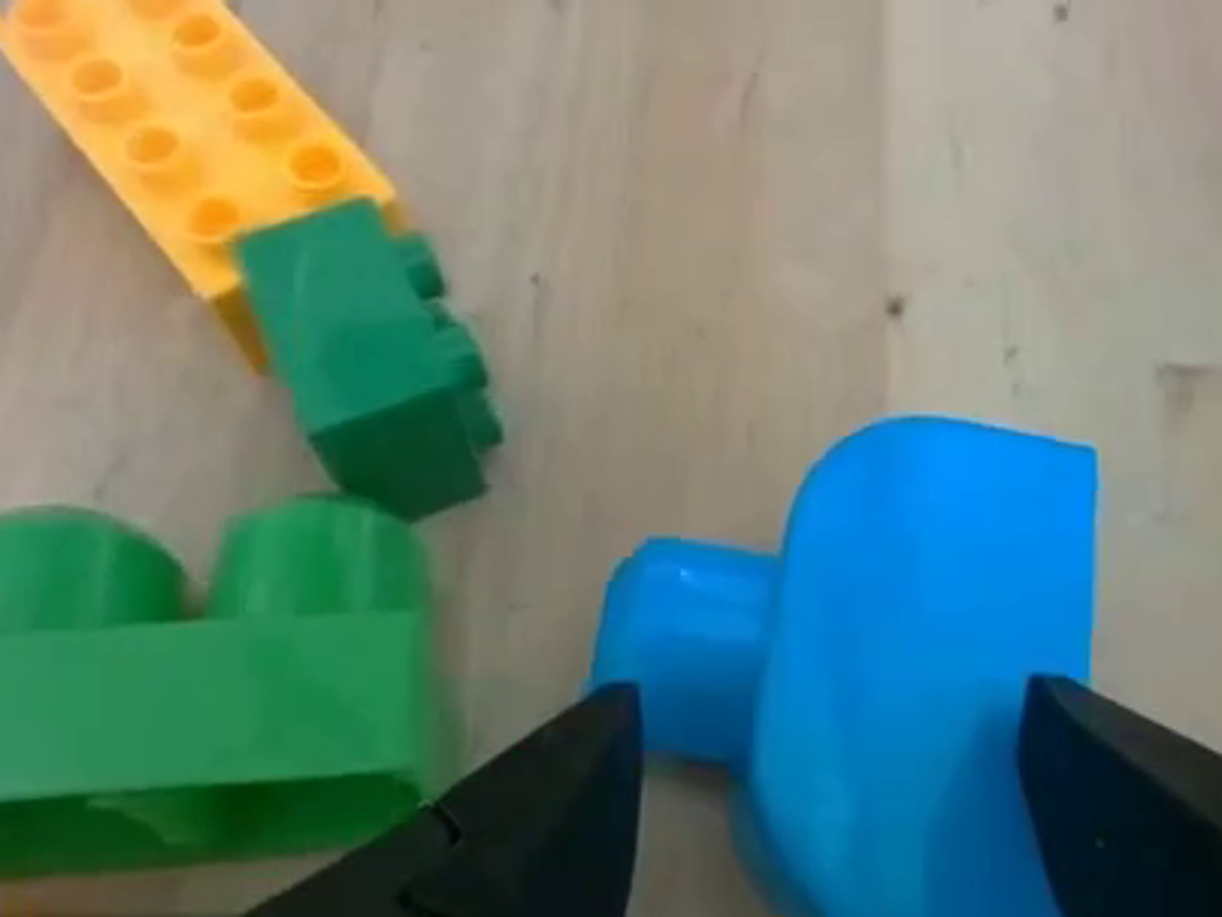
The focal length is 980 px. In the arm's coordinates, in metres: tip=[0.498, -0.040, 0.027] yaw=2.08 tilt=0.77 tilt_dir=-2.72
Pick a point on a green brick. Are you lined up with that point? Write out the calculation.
Green brick: pixel (95, 682)
Where the gripper would land if lowered straight down: (828, 714)
Error right in the image: about -0.072 m
Error up in the image: about -0.002 m
Image right, in the arm's axes = (cos(yaw), sin(yaw)) = (cos(2.08), sin(2.08)) = (-0.487, 0.873)
Image up, in the arm's axes = (-sin(yaw), cos(yaw)) = (-0.873, -0.487)
Move = error right * image right + error up * image up = -0.072 * (-0.487, 0.873) + (-0.002) * (-0.873, -0.487) = (0.037, -0.062) m
Target = tip + move = (0.498, -0.040) + (0.037, -0.062) = (0.535, -0.102) m
Distance to move = sqrt(0.037^2 + (-0.062)^2) = 0.072 m
Lined up (within 0.02 m)? 0.072 >= 0.02, so no
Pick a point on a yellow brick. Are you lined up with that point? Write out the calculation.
Yellow brick: pixel (186, 125)
Where the gripper would land if lowered straight down: (828, 714)
Error right in the image: about -0.083 m
Error up in the image: about 0.074 m
Image right, in the arm's axes = (cos(yaw), sin(yaw)) = (cos(2.08), sin(2.08)) = (-0.487, 0.873)
Image up, in the arm's axes = (-sin(yaw), cos(yaw)) = (-0.873, -0.487)
Move = error right * image right + error up * image up = -0.083 * (-0.487, 0.873) + 0.074 * (-0.873, -0.487) = (-0.024, -0.108) m
Target = tip + move = (0.498, -0.040) + (-0.024, -0.108) = (0.474, -0.148) m
Distance to move = sqrt((-0.024)^2 + (-0.108)^2) = 0.111 m
Lined up (within 0.02 m)? 0.111 >= 0.02, so no
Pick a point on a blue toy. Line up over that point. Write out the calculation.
Blue toy: pixel (924, 712)
Where the gripper would land if lowered straight down: (828, 714)
Error right in the image: about 0.007 m
Error up in the image: about -0.003 m
Image right, in the arm's axes = (cos(yaw), sin(yaw)) = (cos(2.08), sin(2.08)) = (-0.487, 0.873)
Image up, in the arm's axes = (-sin(yaw), cos(yaw)) = (-0.873, -0.487)
Move = error right * image right + error up * image up = 0.007 * (-0.487, 0.873) + (-0.003) * (-0.873, -0.487) = (-0.001, 0.008) m
Target = tip + move = (0.498, -0.040) + (-0.001, 0.008) = (0.497, -0.032) m
Distance to move = sqrt((-0.001)^2 + 0.008^2) = 0.008 m
Lined up already (within 0.02 m)? 0.008 < 0.02, so yes
